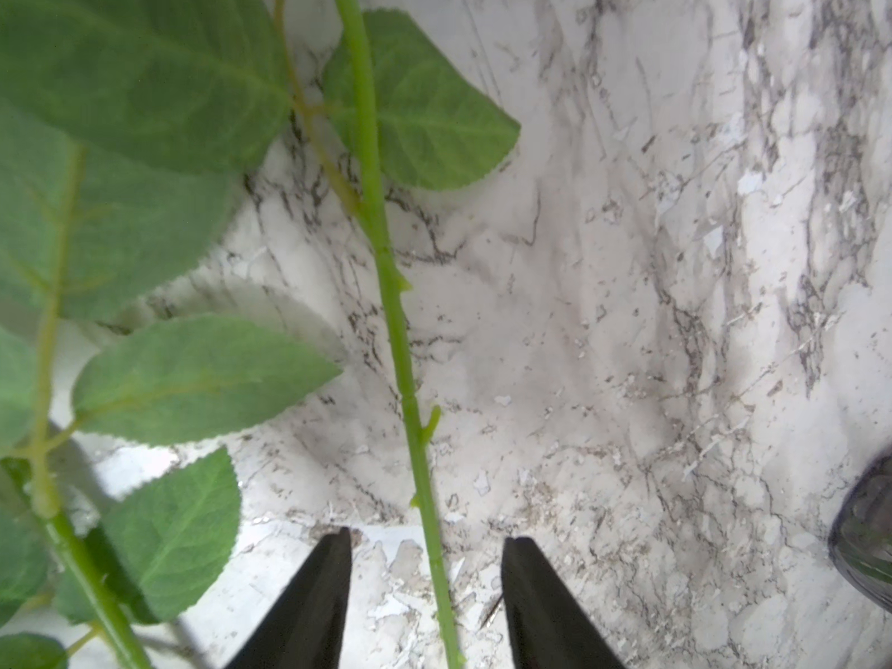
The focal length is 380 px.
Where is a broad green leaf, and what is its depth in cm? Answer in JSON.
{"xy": [198, 377], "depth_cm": 8.5}
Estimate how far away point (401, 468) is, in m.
0.120
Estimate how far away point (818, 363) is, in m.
0.192
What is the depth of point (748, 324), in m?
0.163
